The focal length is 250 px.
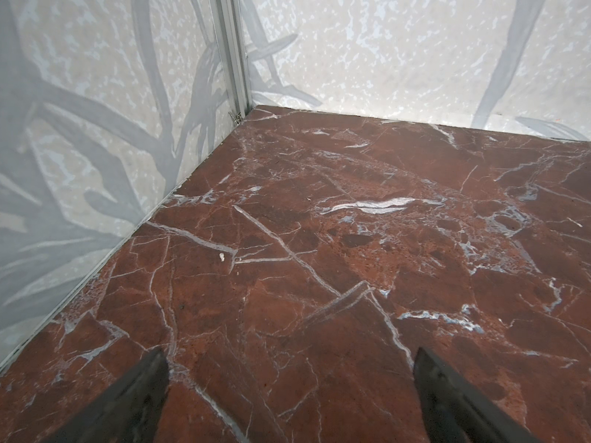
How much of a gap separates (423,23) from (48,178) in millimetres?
458

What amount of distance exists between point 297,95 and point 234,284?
13.96 inches

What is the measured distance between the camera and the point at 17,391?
156mm

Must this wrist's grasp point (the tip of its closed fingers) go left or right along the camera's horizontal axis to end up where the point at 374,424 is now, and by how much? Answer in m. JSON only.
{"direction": "right", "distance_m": 0.047}

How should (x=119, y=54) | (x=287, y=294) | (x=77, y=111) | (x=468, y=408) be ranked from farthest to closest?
(x=119, y=54) → (x=77, y=111) → (x=287, y=294) → (x=468, y=408)

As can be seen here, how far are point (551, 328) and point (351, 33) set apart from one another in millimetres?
384

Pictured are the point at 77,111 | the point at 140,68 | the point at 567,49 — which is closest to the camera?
the point at 77,111

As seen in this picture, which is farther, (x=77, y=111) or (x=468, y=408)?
(x=77, y=111)

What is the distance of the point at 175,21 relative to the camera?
0.31m

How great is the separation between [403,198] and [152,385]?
25.5cm

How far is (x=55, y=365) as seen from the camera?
0.542 feet

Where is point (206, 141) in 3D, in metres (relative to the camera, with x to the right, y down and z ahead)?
(-0.150, -0.125, 0.413)

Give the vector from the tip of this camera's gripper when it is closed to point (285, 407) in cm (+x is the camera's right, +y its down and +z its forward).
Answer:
(-0.3, 5.2, 5.3)

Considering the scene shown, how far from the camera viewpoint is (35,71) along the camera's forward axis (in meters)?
0.20

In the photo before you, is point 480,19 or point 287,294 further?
point 480,19

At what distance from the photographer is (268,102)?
46.3 centimetres

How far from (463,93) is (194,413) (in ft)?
1.53

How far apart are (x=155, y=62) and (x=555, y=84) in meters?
0.51

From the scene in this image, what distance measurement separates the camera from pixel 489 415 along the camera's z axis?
0.207ft

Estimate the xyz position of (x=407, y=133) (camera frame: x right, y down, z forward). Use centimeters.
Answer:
(15.6, -11.5, 35.0)

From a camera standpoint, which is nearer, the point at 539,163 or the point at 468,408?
the point at 468,408

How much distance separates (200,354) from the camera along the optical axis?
16.8 cm

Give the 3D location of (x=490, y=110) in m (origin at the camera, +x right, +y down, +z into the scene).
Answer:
(0.284, -0.152, 0.367)

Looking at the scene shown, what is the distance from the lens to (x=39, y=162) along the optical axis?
21.3 centimetres

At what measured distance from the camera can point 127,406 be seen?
72 millimetres

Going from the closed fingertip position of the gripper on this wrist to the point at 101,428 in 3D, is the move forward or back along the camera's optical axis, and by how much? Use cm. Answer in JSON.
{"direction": "back", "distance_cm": 3.2}

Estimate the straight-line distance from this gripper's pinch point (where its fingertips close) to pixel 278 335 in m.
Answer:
0.09
